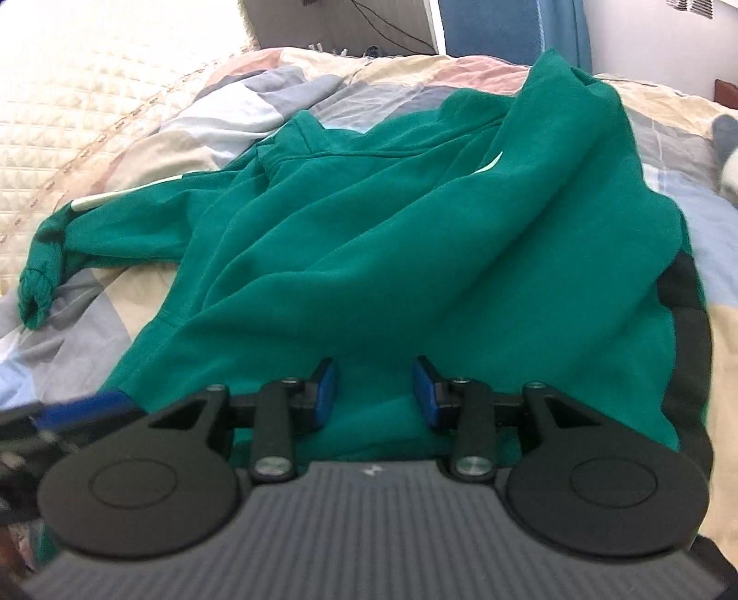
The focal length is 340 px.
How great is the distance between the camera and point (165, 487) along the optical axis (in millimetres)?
45

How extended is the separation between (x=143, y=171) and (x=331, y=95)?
374mm

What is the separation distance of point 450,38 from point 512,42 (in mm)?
231

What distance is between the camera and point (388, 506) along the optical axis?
0.156 feet

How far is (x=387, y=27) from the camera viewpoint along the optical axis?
3.411 feet

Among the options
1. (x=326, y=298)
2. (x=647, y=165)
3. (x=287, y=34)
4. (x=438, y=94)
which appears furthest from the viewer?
(x=287, y=34)

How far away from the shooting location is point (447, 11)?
2.936 ft

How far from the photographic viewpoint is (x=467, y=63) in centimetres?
52.6

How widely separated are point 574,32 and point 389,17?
109.5 centimetres

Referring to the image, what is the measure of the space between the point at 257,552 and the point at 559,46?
2.102 metres

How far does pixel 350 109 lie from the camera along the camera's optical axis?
19.80 inches

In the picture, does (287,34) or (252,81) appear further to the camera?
(287,34)

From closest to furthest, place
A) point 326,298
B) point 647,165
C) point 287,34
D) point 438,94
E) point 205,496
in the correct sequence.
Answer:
point 205,496, point 326,298, point 647,165, point 438,94, point 287,34

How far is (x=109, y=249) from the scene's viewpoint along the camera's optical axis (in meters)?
0.319

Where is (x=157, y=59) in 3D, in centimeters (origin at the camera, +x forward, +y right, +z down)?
(60.2, -55.9, -59.9)

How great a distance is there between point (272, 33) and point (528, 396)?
128.6cm

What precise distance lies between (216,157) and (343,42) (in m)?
1.077

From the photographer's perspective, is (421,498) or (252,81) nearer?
(421,498)

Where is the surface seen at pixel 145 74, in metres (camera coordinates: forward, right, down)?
(0.591, -0.575, -0.547)

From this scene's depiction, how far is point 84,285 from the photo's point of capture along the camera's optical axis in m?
0.327

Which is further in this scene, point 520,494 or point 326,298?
point 326,298

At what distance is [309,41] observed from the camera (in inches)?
41.18

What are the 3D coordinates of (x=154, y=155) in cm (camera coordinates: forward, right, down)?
(41.0, -33.0, -20.3)
